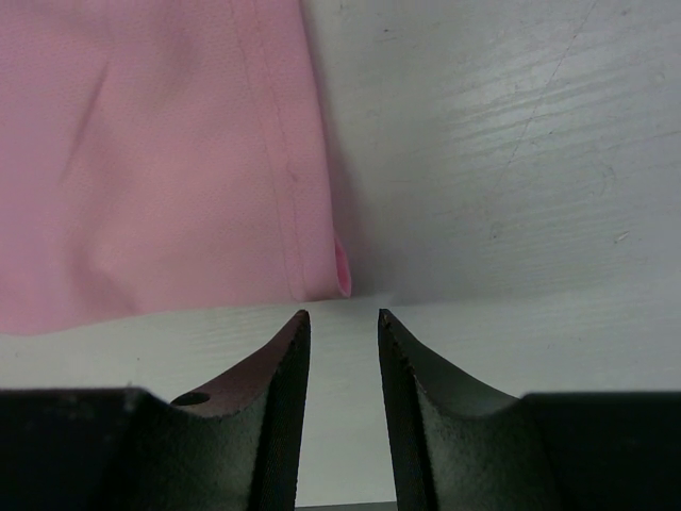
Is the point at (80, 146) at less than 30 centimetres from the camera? yes
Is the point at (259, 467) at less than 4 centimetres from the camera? no
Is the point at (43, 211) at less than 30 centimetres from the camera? yes
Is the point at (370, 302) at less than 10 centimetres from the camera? no
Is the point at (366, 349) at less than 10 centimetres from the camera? no
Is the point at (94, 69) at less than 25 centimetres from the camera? yes
